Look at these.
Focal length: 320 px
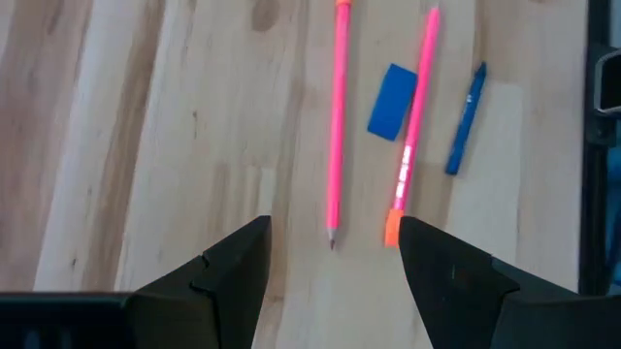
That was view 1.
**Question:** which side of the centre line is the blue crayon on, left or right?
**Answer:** right

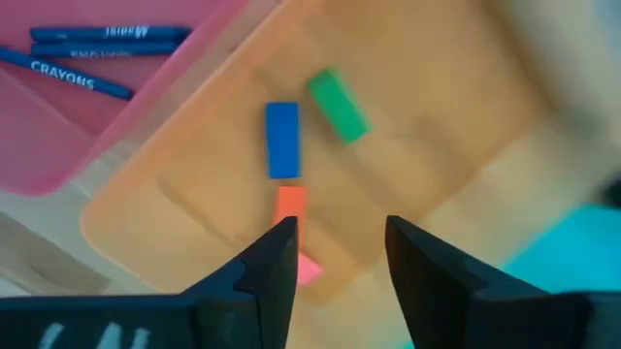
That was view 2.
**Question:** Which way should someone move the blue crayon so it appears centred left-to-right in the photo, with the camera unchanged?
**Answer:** right

